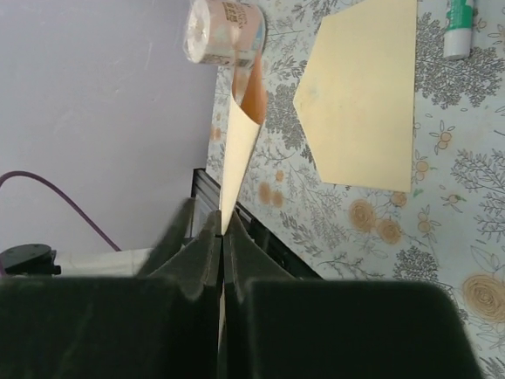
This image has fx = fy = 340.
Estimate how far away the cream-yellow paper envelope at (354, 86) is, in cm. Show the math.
Real size ≈ 21.8 cm
Edge pixels: (351, 184), (357, 4)
Apparent size = √((357 − 351)² + (184 − 4)²) = 180 px
Distance = focal length × real size / apparent size = 340 × 21.8 / 180 = 41.2 cm
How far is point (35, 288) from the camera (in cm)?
3.3
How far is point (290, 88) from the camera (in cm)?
53.2
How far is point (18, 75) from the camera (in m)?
0.650
